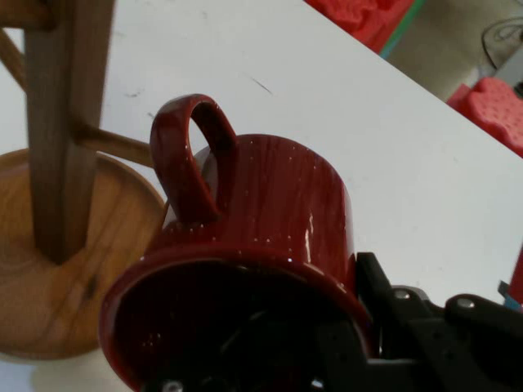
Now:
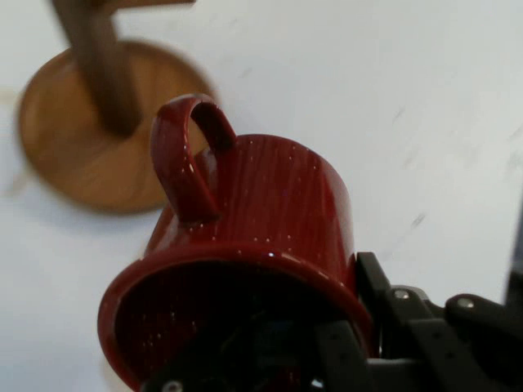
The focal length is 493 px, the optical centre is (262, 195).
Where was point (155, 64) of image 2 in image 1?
[120, 188]
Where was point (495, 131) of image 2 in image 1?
hidden
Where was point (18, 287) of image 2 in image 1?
out of view
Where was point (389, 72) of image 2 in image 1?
hidden
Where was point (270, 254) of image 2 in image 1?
moved
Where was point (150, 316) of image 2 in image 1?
moved
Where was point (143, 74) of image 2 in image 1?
[103, 196]
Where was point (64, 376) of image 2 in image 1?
out of view
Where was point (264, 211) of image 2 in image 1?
moved
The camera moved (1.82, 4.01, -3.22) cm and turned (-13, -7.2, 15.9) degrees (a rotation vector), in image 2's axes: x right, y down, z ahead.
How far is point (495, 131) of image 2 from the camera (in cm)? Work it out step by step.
In image 1: hidden, so can't triangulate
Depth by eye ≈ 41.3 cm
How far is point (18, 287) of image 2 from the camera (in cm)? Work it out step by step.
In image 1: out of view, so can't triangulate
Depth by eye ≈ 32.7 cm
